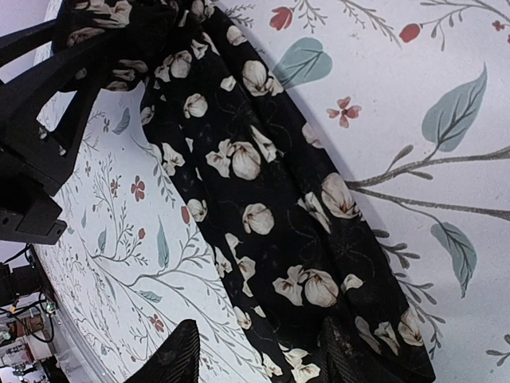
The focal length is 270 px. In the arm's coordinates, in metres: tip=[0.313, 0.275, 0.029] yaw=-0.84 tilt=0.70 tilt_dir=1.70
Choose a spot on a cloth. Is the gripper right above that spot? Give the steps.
Cloth: pixel (305, 273)
Spot straight below the gripper: (274, 317)
Offset right in the image ≈ 0.013 m
Offset up in the image ≈ 0.022 m
Image right, in the arm's axes = (cos(yaw), sin(yaw)) = (cos(-0.84), sin(-0.84)) = (0.667, -0.745)
Image up, in the arm's axes = (-sin(yaw), cos(yaw)) = (0.745, 0.667)
Move = offset right × image right + offset up × image up = 0.013 × (0.667, -0.745) + 0.022 × (0.745, 0.667) = (0.025, 0.005) m
Target = tip + move = (0.313, 0.275) + (0.025, 0.005) = (0.338, 0.280) m
Length of the move = √(0.025² + 0.005²) = 0.025 m
Lined up (within 0.02 m)? 0.025 ≥ 0.02, so no
